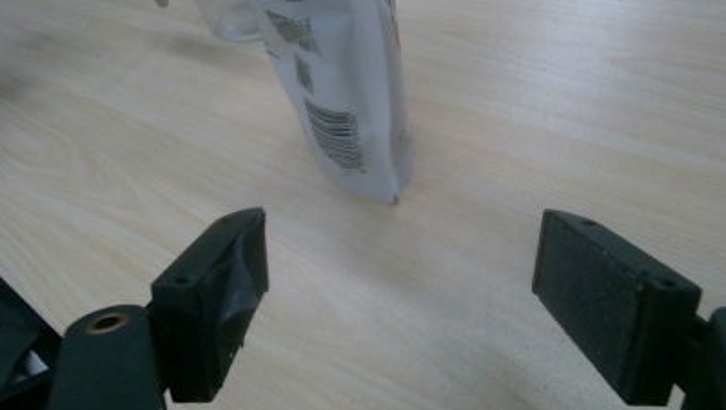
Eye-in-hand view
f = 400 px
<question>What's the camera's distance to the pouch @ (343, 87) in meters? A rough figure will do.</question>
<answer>0.14</answer>
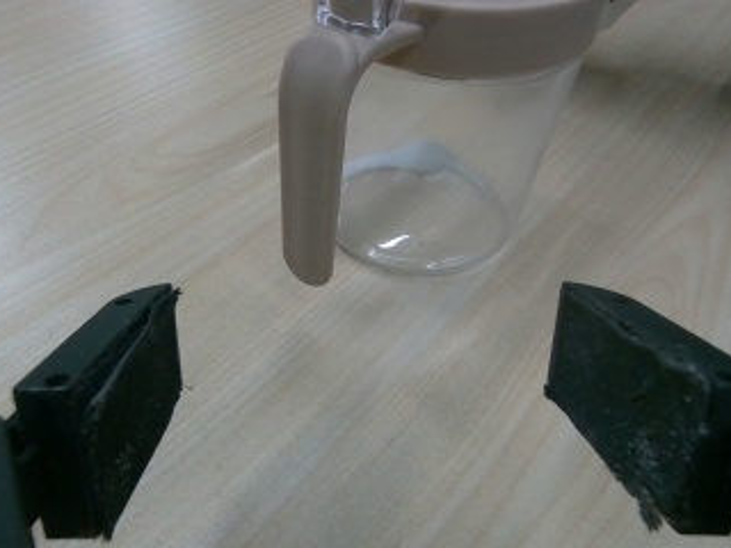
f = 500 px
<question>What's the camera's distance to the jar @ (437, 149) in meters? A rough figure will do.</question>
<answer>0.14</answer>
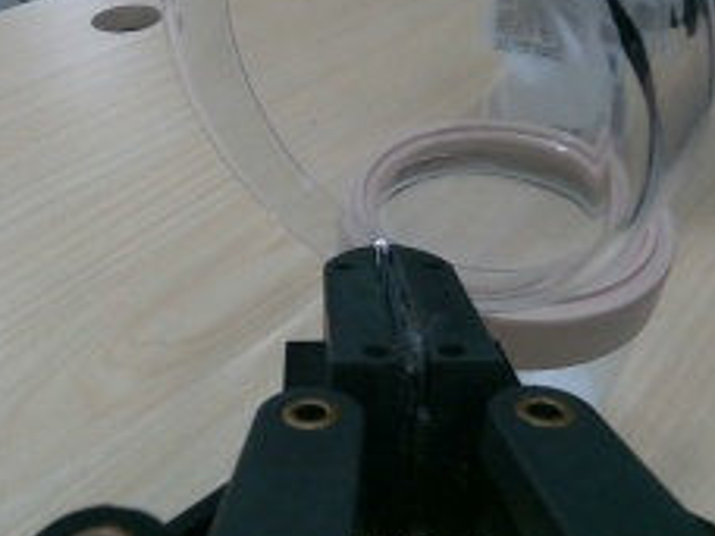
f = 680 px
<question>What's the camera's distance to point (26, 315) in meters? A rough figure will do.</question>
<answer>0.26</answer>
